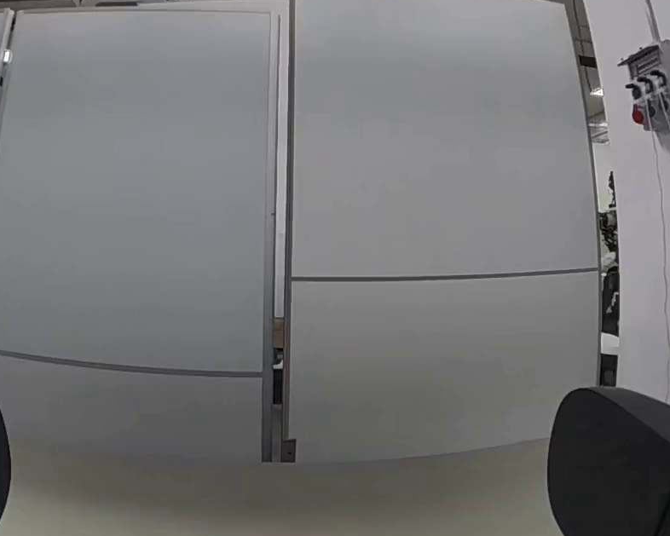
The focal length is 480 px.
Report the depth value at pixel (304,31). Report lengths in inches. 59.8 in
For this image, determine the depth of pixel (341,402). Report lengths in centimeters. 153.7 cm
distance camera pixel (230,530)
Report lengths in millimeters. 783 mm
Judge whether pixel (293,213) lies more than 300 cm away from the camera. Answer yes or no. No
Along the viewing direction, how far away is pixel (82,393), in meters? 1.406 m
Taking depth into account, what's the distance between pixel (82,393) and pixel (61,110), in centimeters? 94.8 cm
